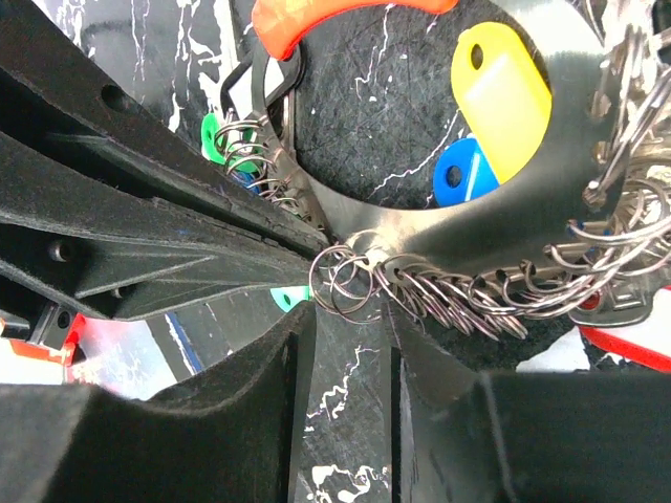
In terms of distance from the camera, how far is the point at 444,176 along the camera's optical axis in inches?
4.89

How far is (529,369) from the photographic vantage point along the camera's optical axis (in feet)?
0.403

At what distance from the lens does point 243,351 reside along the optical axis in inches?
3.91

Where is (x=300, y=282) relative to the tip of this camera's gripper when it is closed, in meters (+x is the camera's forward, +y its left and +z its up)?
(0.008, 0.015, 0.009)

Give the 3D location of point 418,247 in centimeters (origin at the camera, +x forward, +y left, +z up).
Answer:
(13.3, -2.5, 0.1)

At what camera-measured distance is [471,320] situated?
0.126 m

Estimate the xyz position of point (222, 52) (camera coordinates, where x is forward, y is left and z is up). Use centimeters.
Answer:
(19.5, 4.7, 8.3)

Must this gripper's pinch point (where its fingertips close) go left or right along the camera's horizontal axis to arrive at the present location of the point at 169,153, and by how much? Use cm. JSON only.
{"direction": "left", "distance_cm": 5.1}

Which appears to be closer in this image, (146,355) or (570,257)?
(570,257)

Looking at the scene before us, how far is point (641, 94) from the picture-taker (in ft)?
0.264

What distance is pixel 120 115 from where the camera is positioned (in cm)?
13.1

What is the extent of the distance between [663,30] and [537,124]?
0.027 metres

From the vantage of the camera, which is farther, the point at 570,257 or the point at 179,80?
the point at 179,80

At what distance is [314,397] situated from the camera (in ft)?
0.716

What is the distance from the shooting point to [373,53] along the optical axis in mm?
134

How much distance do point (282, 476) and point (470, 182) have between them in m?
0.085

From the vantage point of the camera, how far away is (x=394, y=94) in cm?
13.3

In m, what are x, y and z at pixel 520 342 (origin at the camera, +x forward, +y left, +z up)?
(0.123, -0.052, -0.025)

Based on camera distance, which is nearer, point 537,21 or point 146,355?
point 537,21

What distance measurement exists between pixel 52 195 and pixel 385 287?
3.68 inches

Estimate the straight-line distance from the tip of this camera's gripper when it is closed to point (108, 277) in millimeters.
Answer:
76

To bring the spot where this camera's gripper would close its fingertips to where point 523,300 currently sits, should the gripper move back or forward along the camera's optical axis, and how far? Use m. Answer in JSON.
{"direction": "back", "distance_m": 0.039}

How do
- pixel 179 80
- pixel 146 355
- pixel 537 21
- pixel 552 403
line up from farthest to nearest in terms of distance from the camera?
1. pixel 146 355
2. pixel 179 80
3. pixel 537 21
4. pixel 552 403

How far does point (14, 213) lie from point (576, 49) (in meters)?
0.127

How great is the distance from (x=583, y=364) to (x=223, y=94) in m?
0.170

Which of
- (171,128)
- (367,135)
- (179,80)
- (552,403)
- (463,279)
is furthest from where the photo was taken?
(171,128)

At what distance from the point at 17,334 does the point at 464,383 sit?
6.00 inches
